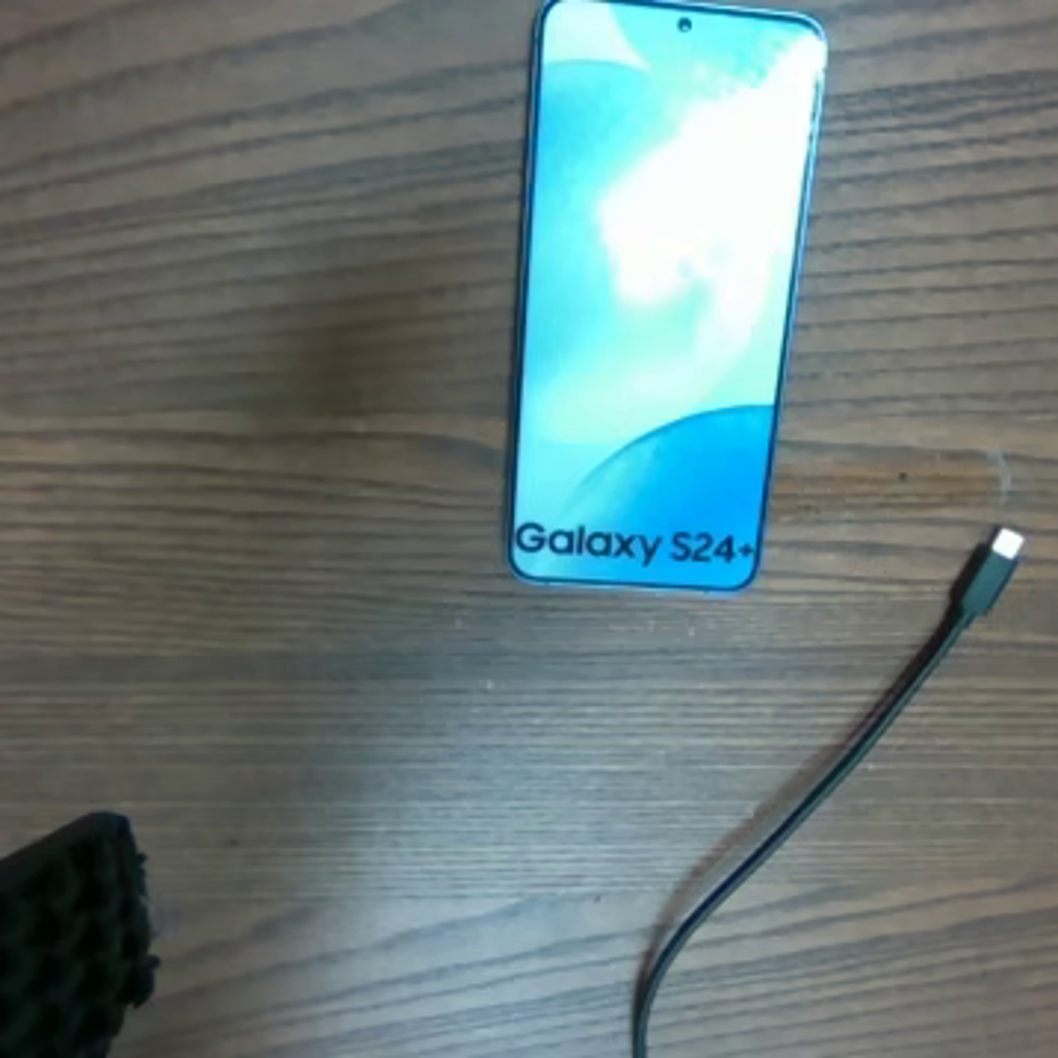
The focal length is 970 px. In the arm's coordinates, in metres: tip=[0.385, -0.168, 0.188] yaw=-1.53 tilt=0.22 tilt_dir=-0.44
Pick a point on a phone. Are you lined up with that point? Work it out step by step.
Phone: at (678, 87)
Where the gripper would land: (543, 477)
Gap right in the picture ≈ 0.035 m
Gap up in the picture ≈ 0.104 m
Picture right, in the arm's axes = (cos(yaw), sin(yaw)) = (cos(-1.53), sin(-1.53)) = (0.041, -0.999)
Picture up, in the arm's axes = (-sin(yaw), cos(yaw)) = (0.999, 0.041)
Move = gap right * picture right + gap up * picture up = 0.035 * (0.041, -0.999) + 0.104 * (0.999, 0.041) = (0.105, -0.031) m
New position = tip + move = (0.385, -0.168) + (0.105, -0.031) = (0.490, -0.199) m
Length of the move = sqrt(0.105^2 + (-0.031)^2) = 0.109 m
Lined up (within 0.02 m)? 0.109 >= 0.02, so no
